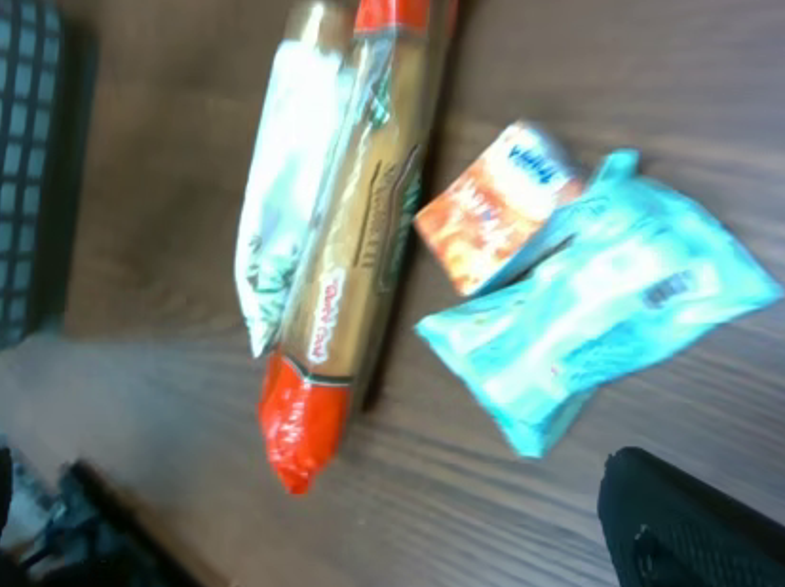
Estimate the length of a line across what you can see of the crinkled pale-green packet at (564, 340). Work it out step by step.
Real size ≈ 12.0 cm
Opposite edges: (487, 408), (707, 215)
Size in the image = √((707 − 487)² + (408 − 215)²) = 293 px
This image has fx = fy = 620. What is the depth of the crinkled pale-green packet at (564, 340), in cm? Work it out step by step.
Depth = focal length × real size ÷ size in the image = 620 × 12.0 ÷ 293 = 25.4 cm
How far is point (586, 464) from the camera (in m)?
0.281
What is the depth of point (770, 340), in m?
0.237
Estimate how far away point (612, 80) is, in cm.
28.2
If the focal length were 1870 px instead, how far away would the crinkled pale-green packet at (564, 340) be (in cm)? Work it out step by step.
Depth = focal length × real size ÷ size in the image = 1870 × 12.0 ÷ 293 = 76.6 cm
